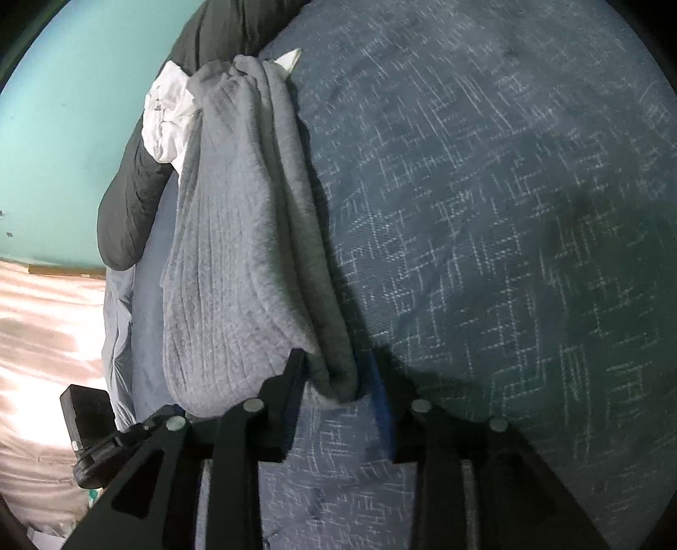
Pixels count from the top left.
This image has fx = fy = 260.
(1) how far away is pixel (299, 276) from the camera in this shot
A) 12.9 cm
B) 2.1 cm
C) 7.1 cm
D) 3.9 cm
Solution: A) 12.9 cm
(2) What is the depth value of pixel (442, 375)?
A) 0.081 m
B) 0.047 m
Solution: A) 0.081 m
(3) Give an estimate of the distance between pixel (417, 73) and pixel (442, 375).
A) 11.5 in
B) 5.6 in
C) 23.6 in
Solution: B) 5.6 in
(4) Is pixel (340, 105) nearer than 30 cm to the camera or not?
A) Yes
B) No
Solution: A) Yes
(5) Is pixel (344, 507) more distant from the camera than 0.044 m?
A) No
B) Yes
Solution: B) Yes
